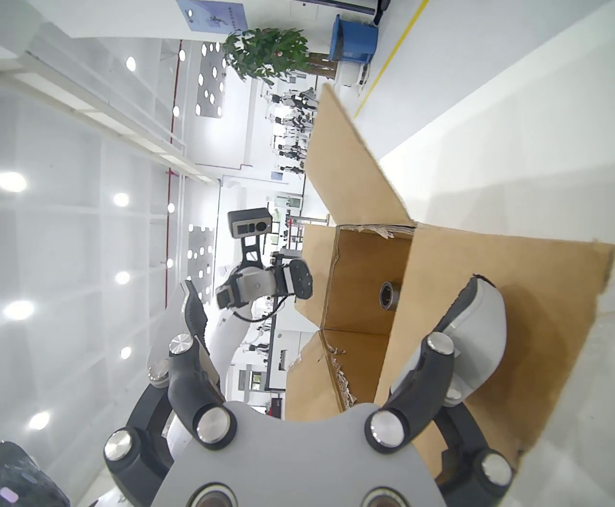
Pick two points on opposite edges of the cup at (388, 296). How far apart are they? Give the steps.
Actual size ≈ 4.7 cm
Edge pixels: (386, 309), (391, 282)
Apparent size = √((391 − 386)² + (309 − 282)²) = 27 px
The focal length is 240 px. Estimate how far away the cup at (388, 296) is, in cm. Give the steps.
Distance from the camera = focal length × actual size ÷ apparent size = 240 × 4.7 ÷ 27 = 41.8 cm
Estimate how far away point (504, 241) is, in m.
0.14
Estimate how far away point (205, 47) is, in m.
4.80
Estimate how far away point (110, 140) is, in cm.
375.1
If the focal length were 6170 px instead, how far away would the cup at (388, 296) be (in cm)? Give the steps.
Distance from the camera = focal length × actual size ÷ apparent size = 6170 × 4.7 ÷ 27 = 1074.0 cm
